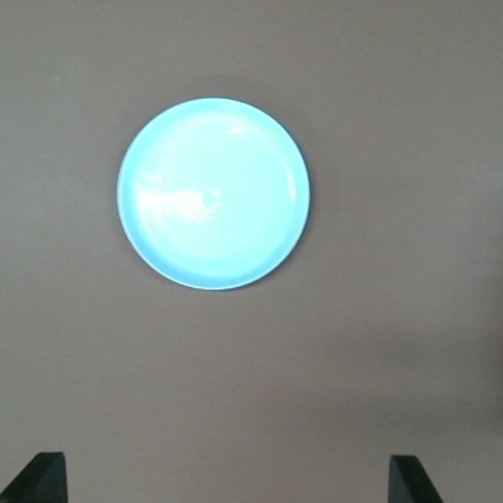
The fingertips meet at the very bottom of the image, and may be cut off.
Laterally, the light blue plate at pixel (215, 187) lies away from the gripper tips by 4cm left.
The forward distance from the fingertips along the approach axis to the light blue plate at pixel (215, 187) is 39cm.
